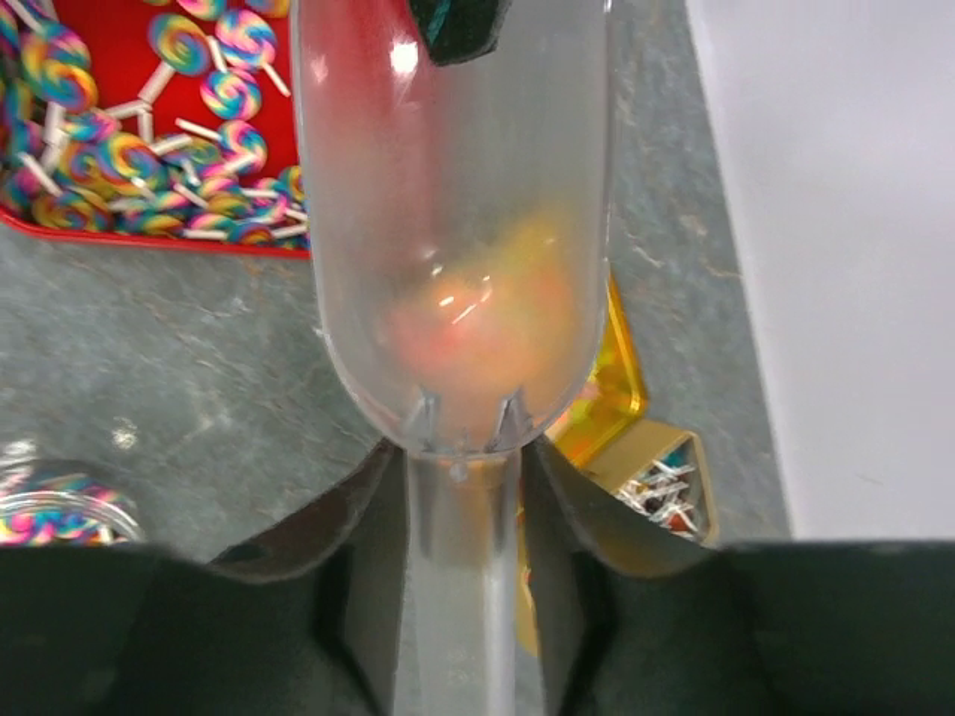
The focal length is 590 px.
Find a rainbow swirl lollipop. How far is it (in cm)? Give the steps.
Location: (230, 93)
Opposite edges: (200, 93), (260, 93)
Apparent size = 260 - 200 = 60 px
Real size ≈ 2.8 cm
Depth = focal length · real size / apparent size = 590 · 2.8 / 60 = 27.5 cm
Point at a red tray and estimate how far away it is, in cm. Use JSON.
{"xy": [111, 26], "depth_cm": 25.9}
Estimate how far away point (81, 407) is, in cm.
27.6
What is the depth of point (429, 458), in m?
0.126
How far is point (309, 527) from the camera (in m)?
0.084
